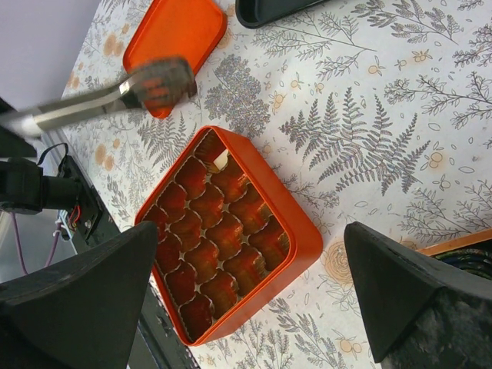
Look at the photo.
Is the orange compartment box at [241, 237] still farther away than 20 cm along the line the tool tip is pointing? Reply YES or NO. NO
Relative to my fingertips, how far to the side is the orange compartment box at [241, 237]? About 1.2 cm to the left, I think.
